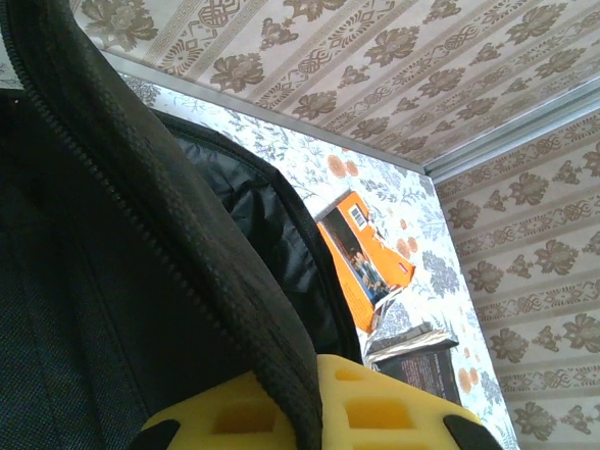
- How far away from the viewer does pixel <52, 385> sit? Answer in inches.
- 6.6 inches, roughly.
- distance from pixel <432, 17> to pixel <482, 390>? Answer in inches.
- About 23.4 inches apart.
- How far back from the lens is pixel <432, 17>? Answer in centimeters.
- Around 46.5 centimeters.
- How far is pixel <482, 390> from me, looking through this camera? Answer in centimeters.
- Maybe 67.9 centimeters.
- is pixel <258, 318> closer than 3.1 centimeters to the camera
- no
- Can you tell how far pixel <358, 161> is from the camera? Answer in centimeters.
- 65.9 centimeters, roughly.
